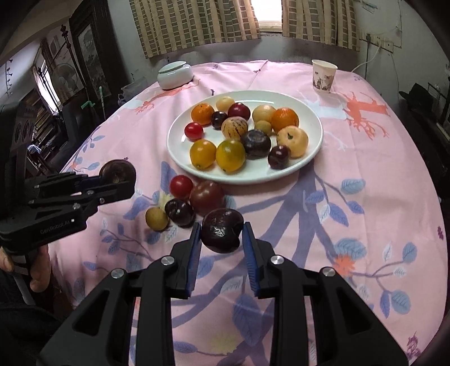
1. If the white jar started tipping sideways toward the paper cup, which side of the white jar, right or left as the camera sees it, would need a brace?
right
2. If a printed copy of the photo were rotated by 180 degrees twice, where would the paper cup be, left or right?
right
